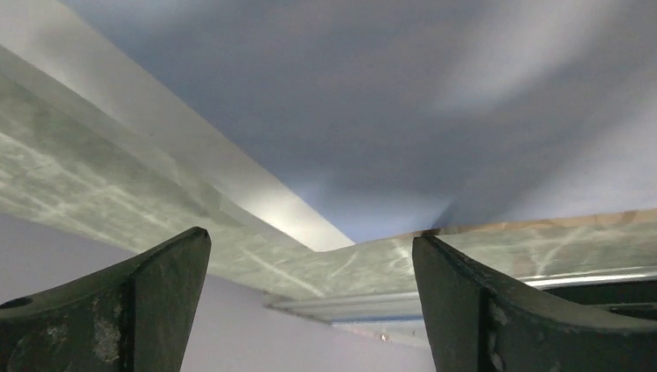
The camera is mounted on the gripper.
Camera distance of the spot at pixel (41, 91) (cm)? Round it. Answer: around 9 centimetres
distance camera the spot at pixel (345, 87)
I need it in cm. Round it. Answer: around 8 centimetres
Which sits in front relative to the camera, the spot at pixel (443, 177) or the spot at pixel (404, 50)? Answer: the spot at pixel (404, 50)
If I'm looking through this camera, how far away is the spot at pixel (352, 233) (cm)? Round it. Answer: around 16 centimetres
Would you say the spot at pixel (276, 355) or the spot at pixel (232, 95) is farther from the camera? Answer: the spot at pixel (276, 355)
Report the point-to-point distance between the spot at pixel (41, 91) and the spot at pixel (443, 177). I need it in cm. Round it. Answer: around 11 centimetres
